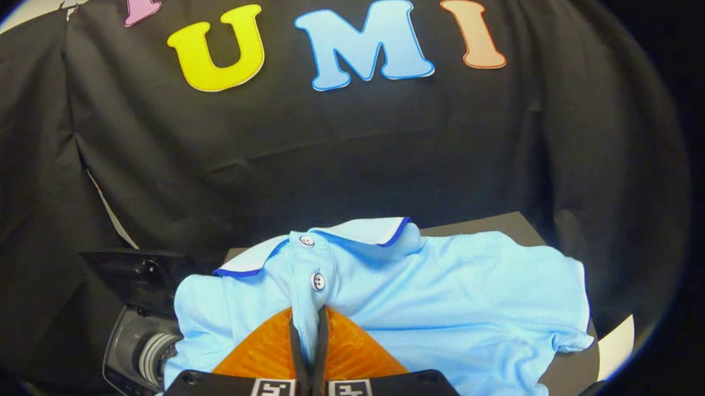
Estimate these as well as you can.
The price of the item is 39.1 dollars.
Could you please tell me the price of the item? 39.1 dollars
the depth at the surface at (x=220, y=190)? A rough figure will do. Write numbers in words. eight hundred fourteen millimetres
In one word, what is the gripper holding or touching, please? Shirt
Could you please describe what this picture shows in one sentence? A gripper with orange fingers is at a light blue collared garment laid out in front of a black cloth backdrop decorated with colourful letters.
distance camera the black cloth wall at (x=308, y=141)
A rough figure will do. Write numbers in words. seven hundred seventy-five millimetres
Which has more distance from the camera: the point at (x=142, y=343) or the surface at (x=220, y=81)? the surface at (x=220, y=81)
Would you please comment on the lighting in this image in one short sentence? The garment and letters are brightly lit, while the corners of the image are dark.
